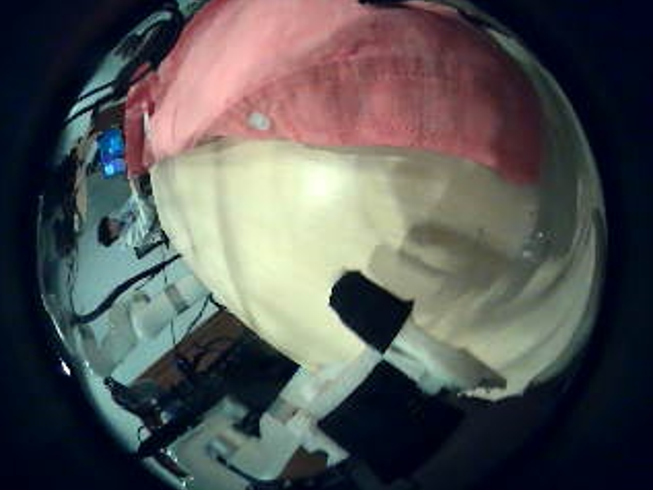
**Question:** Not the pixel distance, the real one: how far is point 272,270 from point 285,291, in cm? Tell me briefly.
**Answer:** Somewhere around 2.4 cm.

**Question:** Judging from the image, how far is point 429,281 from point 256,293, in cm? Tell me briefly.
**Answer:** Roughly 18.9 cm in a straight line.

**Question:** Point 266,299 vs point 448,243: is the first one farther from the camera?
**Answer:** yes

